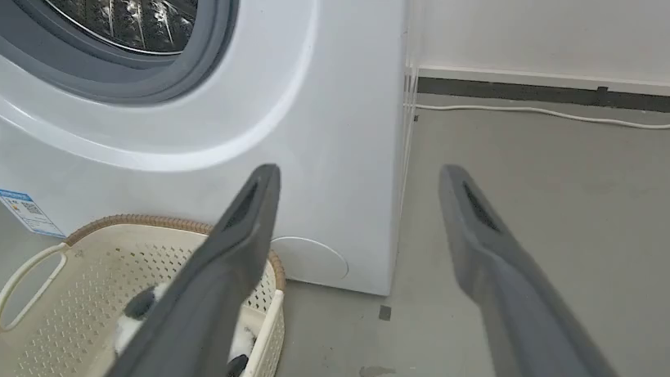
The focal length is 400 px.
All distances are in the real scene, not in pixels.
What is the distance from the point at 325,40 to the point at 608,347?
0.536m

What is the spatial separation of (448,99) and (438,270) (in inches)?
16.78

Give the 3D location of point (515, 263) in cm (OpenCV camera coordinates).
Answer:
(3.5, 1.4, 7.6)

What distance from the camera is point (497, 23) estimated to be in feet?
2.470

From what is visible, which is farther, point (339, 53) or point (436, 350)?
point (436, 350)

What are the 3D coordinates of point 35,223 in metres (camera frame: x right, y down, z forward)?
(-0.477, 0.055, 0.648)

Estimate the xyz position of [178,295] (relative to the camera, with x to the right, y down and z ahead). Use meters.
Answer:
(-0.028, 0.019, 0.074)

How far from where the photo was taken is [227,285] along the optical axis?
0.257 ft

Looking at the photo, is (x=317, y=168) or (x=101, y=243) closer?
(x=317, y=168)

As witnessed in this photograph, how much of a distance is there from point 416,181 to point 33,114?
1.892 feet

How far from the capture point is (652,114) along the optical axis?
0.788m

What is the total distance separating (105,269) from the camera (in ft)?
1.830

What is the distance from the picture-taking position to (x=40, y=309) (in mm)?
485

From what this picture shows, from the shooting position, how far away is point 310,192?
0.428 m

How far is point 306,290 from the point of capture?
60.4 cm

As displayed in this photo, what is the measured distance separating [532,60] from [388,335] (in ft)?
2.031

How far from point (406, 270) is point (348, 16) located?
434mm

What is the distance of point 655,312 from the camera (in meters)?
0.544

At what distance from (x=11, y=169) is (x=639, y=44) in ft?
3.512

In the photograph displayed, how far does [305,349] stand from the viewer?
0.554 metres

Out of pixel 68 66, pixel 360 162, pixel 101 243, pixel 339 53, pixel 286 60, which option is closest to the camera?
pixel 339 53

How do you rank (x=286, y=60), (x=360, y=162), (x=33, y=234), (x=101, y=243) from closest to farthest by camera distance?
(x=286, y=60) < (x=360, y=162) < (x=101, y=243) < (x=33, y=234)

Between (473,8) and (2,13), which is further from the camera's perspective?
(473,8)
